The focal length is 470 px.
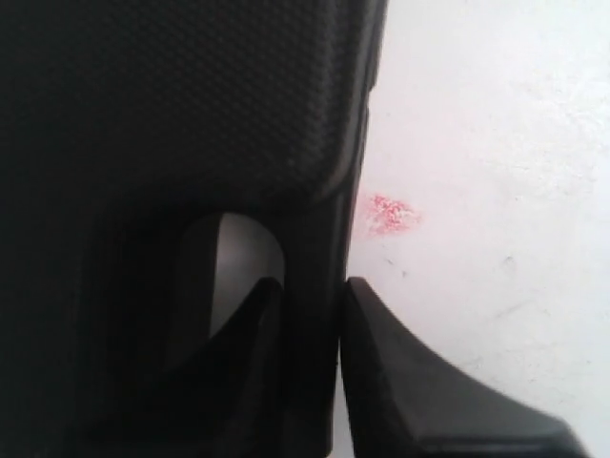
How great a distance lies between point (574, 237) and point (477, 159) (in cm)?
3.4

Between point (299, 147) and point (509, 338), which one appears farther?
point (509, 338)

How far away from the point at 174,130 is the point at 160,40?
0.047ft

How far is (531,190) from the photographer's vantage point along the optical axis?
130 millimetres

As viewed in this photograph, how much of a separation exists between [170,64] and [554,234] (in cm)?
11.0

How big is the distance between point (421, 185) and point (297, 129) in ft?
0.218

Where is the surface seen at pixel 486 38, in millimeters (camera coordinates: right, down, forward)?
(49, -45, 126)

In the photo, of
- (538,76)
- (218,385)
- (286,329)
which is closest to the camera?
(218,385)

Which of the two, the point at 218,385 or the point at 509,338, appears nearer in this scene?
the point at 218,385

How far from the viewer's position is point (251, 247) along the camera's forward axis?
0.140 metres

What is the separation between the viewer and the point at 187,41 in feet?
0.249

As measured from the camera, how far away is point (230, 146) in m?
0.078

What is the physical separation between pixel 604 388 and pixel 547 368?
0.056 feet

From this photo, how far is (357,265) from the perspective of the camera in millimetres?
139

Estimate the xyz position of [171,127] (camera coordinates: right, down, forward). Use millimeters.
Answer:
(-22, -13, 78)

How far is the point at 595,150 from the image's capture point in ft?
0.416

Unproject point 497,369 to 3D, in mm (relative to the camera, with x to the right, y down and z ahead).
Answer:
(57, 47, 139)

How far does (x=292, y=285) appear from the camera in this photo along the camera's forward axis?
9.8 cm

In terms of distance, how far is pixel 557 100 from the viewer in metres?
0.126

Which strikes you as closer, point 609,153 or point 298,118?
point 298,118

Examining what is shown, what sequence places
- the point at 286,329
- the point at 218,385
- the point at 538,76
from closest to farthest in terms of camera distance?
1. the point at 218,385
2. the point at 286,329
3. the point at 538,76

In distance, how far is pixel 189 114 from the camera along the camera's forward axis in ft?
0.255

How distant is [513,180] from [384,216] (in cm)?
3.6
